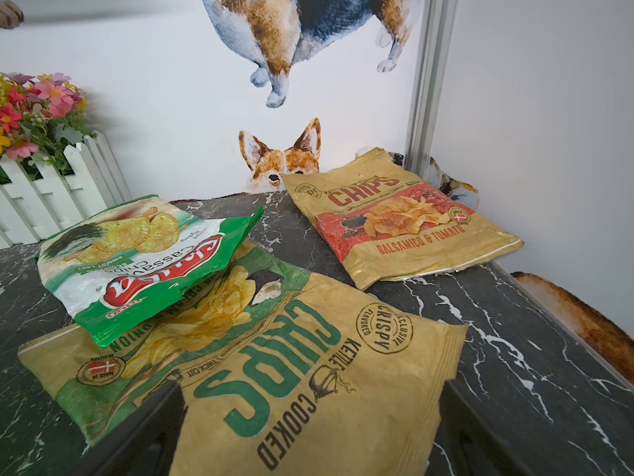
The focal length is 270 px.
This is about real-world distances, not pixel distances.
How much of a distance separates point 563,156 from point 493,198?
0.099 m

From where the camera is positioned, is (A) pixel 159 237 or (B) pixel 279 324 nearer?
(B) pixel 279 324

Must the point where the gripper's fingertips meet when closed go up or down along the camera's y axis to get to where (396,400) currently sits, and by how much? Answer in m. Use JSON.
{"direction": "down", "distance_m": 0.051}

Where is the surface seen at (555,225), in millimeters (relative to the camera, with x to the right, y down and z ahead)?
(264, -12, 298)

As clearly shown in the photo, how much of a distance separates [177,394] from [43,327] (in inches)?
11.67

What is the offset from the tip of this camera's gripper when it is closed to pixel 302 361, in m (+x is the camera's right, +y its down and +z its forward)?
(-0.010, 0.031, 0.095)

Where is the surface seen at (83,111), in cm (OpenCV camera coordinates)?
(-33.2, -16.8, 37.5)

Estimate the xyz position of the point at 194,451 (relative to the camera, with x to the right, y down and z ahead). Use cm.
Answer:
(-6.3, 10.1, 13.3)

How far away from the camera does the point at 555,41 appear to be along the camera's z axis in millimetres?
271

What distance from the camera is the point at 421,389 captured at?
18.9 cm

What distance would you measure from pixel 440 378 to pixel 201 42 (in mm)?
495

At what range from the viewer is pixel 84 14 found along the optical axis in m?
0.360

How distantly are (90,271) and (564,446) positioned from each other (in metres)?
0.438

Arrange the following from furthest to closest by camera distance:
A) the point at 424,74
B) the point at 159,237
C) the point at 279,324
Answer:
the point at 424,74 > the point at 159,237 > the point at 279,324

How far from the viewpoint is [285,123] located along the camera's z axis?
0.474 metres

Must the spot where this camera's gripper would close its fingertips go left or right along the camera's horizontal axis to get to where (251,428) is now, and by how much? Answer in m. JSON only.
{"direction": "left", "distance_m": 0.036}

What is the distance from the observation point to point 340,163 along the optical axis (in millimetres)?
526

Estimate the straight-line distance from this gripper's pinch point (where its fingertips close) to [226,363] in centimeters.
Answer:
10.8

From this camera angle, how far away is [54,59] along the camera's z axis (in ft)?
1.230

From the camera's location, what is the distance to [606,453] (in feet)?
0.544

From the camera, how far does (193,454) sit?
0.132 metres

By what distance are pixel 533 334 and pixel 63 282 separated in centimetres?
46.7

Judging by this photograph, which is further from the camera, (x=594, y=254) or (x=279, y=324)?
(x=594, y=254)

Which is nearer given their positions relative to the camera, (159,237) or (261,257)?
(261,257)

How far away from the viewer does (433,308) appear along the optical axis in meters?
0.263

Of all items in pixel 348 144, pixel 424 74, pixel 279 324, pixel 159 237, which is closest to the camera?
pixel 279 324

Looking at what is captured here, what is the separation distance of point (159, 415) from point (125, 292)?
8.64 inches
